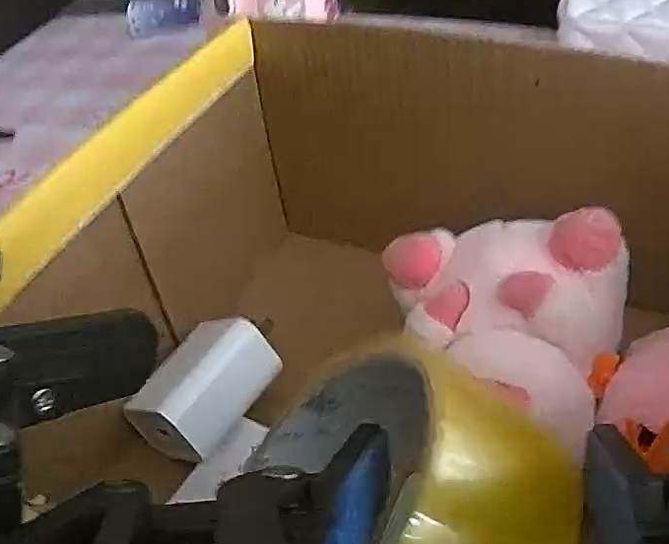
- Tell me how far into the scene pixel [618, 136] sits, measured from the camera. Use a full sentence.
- The estimated depth of pixel [618, 136] from the camera is 25.3 centimetres.
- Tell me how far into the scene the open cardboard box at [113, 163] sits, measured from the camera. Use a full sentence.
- The estimated depth of the open cardboard box at [113, 163] from the camera is 25.4 centimetres.
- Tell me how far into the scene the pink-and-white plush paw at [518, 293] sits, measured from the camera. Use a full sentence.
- The estimated depth of the pink-and-white plush paw at [518, 293] from the camera is 22.5 centimetres.
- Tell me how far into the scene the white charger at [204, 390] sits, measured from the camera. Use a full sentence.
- The estimated depth of the white charger at [204, 390] from the camera is 26.1 centimetres.
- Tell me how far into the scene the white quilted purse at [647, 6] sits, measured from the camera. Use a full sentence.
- The estimated depth of the white quilted purse at [647, 6] from the camera is 43.6 centimetres.
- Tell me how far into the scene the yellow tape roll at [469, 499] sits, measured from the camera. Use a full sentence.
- The estimated depth of the yellow tape roll at [469, 499] from the camera is 11.5 centimetres.
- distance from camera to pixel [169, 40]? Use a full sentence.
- From the viewpoint of this photo, pixel [169, 40] is 61.8 centimetres away.
